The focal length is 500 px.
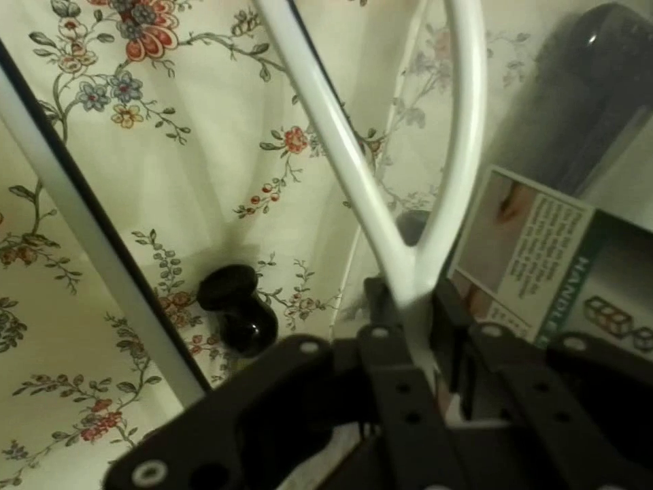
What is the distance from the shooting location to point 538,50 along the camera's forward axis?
0.34 meters

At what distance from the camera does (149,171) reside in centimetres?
25.0

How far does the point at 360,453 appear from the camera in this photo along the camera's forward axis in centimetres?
8.9

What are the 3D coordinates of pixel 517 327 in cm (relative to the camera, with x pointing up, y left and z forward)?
(-3.4, -8.0, 21.0)

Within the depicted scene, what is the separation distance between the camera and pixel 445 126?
33.5cm

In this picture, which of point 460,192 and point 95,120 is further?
point 95,120

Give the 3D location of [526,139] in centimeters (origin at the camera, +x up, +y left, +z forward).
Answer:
(7.7, -14.5, 36.4)

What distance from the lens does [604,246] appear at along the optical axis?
0.581 ft

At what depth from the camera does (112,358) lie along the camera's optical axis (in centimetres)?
28.5

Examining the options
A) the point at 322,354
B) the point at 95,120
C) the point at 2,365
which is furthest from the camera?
the point at 2,365

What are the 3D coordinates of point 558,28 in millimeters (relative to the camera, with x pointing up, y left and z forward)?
(147, -157, 341)

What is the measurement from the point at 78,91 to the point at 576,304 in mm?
224

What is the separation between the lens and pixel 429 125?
1.072ft

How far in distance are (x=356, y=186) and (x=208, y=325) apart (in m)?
0.19

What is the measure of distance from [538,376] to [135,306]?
113 millimetres

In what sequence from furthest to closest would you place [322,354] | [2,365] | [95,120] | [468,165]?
[2,365], [95,120], [468,165], [322,354]

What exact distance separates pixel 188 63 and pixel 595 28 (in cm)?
26.9

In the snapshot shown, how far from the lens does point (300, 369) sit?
0.360 ft

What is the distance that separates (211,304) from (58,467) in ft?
0.45

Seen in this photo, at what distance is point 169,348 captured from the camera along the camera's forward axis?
0.515 ft

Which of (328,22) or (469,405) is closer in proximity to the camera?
(469,405)

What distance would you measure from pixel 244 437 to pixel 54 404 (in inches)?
9.34
